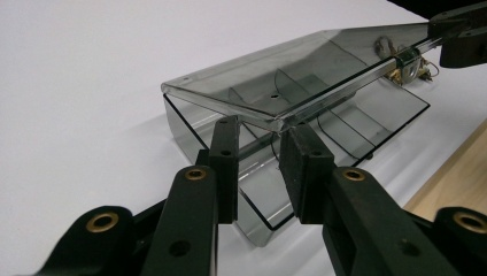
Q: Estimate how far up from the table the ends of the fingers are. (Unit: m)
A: 0.09 m.
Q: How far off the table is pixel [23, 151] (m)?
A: 0.00 m.
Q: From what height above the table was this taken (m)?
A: 0.17 m.
